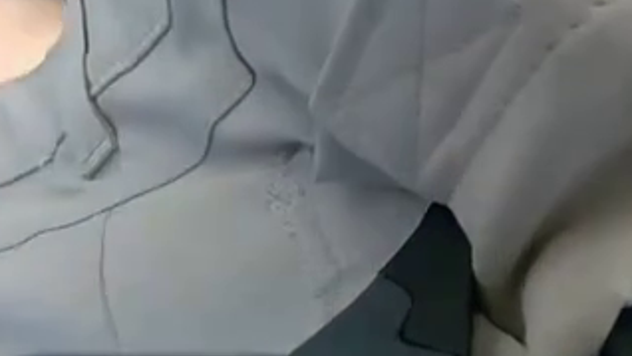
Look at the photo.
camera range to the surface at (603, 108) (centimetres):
7.8
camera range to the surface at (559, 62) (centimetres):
7.9
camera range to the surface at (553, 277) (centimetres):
7.1
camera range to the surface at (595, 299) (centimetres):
6.4
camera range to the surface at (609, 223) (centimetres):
7.9
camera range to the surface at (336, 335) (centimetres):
6.3
